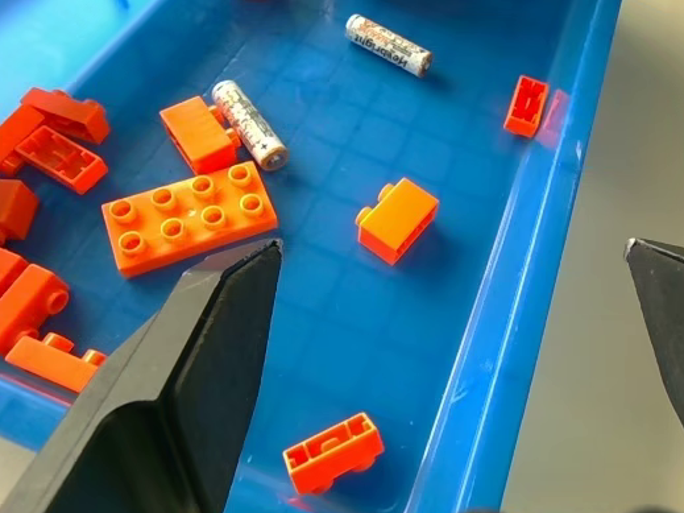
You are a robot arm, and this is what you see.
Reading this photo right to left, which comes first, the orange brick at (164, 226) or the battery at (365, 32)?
the battery
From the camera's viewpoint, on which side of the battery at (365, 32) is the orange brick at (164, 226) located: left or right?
left
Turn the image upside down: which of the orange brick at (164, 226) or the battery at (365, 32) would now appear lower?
the battery
